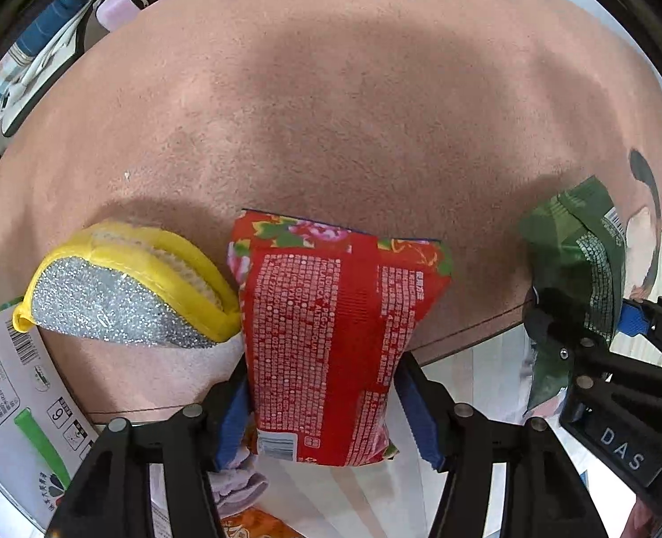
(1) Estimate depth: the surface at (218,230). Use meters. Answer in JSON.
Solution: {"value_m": 0.096}
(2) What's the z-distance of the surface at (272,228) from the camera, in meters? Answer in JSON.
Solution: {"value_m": 0.090}
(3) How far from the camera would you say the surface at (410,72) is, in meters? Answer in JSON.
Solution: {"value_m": 0.085}
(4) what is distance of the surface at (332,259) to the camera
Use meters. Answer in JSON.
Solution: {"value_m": 0.087}
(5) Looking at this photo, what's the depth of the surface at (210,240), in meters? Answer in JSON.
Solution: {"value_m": 0.096}
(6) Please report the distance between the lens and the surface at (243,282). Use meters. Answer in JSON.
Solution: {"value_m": 0.081}
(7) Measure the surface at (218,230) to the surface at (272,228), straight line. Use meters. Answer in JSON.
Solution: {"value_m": 0.023}
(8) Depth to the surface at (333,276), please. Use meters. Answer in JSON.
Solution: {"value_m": 0.084}
